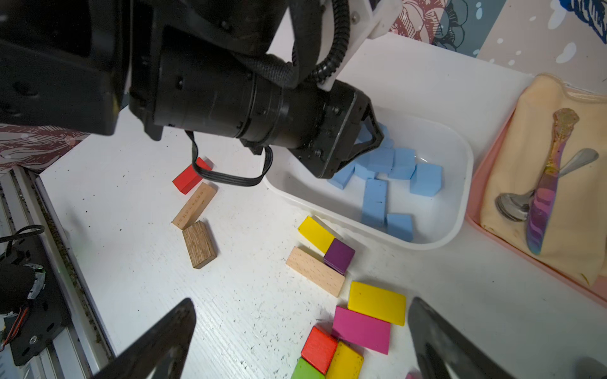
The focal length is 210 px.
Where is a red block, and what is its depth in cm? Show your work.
Position in the image: (321, 344)
Opposite edges: (305, 343), (332, 356)
Span in pixels = sqrt((332 - 305)**2 + (356 - 343)**2) = 30 px
Real span ~ 2.9 cm
Distance from the camera = focal length * real span / span in pixels = 210 * 2.9 / 30 = 20.3 cm
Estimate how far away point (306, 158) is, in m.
0.180
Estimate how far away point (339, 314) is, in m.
0.243
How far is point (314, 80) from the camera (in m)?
0.151
